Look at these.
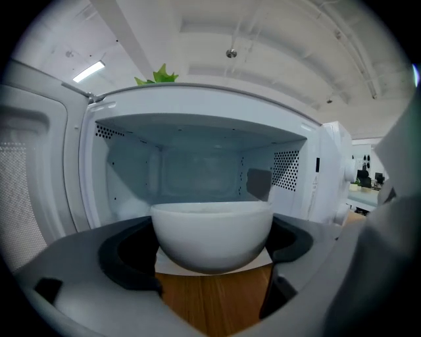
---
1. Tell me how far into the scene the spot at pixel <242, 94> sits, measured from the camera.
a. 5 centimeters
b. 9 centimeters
b. 9 centimeters
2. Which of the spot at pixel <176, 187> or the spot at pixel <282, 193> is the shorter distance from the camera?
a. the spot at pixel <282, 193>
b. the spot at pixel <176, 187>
a. the spot at pixel <282, 193>
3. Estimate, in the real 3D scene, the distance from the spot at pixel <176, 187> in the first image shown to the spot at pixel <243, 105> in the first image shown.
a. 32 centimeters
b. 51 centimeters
a. 32 centimeters
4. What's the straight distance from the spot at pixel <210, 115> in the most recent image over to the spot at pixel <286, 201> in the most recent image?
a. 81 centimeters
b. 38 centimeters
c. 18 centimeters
c. 18 centimeters
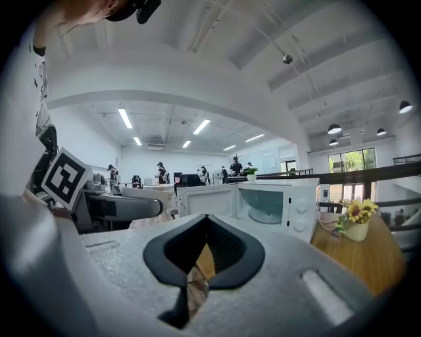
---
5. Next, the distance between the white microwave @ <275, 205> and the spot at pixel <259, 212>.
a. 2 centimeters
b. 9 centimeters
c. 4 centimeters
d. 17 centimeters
d. 17 centimeters
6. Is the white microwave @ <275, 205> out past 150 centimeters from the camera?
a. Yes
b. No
b. No
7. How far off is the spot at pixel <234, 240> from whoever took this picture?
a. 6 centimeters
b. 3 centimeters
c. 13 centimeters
a. 6 centimeters
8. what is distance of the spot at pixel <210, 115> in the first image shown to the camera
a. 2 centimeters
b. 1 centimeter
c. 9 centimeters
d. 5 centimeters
c. 9 centimeters
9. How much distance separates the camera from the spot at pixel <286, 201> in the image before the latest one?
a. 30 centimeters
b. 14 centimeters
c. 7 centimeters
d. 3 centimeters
b. 14 centimeters
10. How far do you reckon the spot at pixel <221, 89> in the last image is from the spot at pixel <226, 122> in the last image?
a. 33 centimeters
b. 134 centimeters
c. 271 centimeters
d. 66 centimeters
c. 271 centimeters
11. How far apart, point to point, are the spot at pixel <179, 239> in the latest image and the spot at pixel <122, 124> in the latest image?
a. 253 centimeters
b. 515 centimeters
b. 515 centimeters
